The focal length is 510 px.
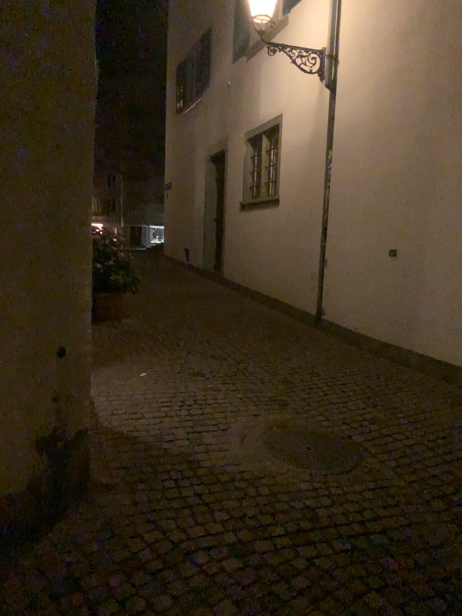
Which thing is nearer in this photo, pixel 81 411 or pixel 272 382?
pixel 81 411

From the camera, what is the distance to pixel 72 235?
99.3 inches

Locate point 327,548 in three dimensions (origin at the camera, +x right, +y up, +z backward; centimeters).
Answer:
(48, -122, -253)

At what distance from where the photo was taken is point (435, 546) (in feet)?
8.63

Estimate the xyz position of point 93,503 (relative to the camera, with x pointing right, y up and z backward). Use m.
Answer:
(-0.74, -1.09, -2.78)

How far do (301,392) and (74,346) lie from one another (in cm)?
266

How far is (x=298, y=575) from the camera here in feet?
7.61

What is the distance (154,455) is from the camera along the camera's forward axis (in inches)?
133

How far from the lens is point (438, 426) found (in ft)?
13.2

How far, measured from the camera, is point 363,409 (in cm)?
439

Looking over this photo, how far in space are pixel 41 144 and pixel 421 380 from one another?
405 cm

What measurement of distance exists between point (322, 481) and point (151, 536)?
119 cm

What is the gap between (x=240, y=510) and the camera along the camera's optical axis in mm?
2812

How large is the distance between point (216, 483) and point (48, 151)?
207cm

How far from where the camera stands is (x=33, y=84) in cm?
232

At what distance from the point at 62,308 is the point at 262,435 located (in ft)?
6.38

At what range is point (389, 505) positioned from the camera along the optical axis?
9.77 feet

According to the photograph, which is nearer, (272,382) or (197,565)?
(197,565)

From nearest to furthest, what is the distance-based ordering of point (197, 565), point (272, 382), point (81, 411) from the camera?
point (197, 565) < point (81, 411) < point (272, 382)

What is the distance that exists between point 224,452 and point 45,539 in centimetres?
135

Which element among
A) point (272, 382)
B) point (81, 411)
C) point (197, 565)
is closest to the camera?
point (197, 565)

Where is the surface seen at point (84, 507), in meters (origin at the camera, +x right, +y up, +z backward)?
(-0.78, -1.10, -2.73)
